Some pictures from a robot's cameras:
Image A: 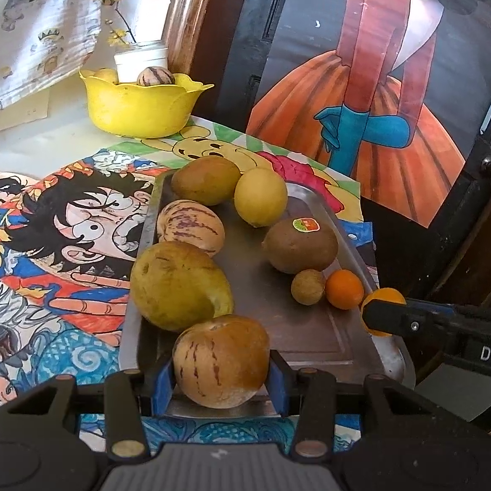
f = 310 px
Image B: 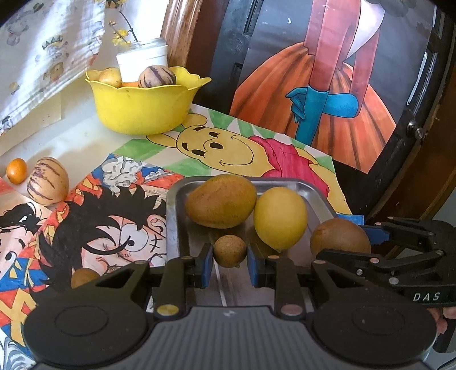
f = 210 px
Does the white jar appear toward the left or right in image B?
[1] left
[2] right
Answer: [1] left
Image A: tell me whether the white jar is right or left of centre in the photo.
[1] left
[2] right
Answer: [1] left
